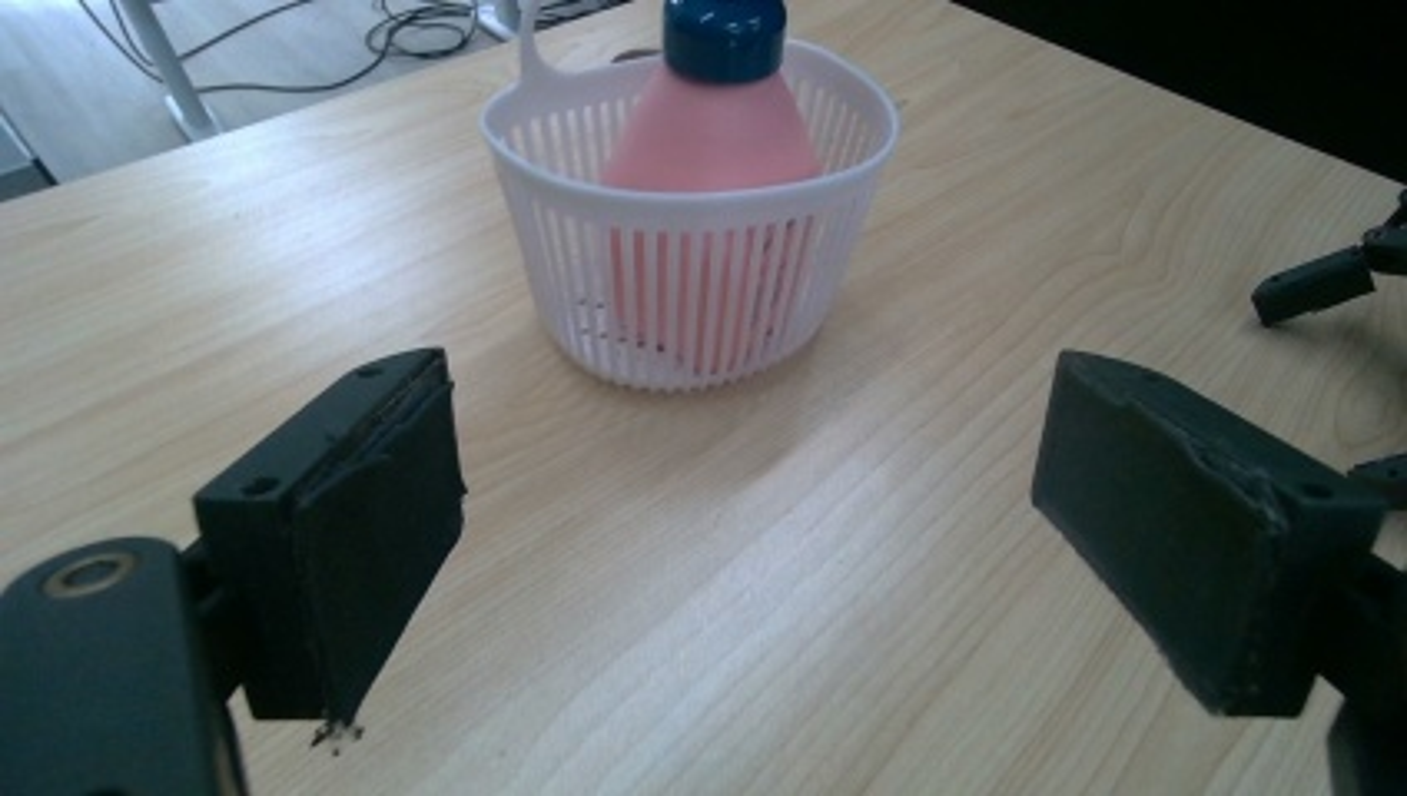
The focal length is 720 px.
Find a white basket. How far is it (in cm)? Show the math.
Pixel: (685, 280)
Opposite edges: (502, 183), (857, 235)
Size in pixels = √((857 - 502)² + (235 - 183)²) = 359 px
Actual size ≈ 12.2 cm
Depth = focal length · actual size / size in pixels = 720 · 12.2 / 359 = 24.5 cm
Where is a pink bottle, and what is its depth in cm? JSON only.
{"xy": [715, 127], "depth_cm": 22.0}
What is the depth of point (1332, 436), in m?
0.287
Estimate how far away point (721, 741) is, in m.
0.206
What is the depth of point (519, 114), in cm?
25.7
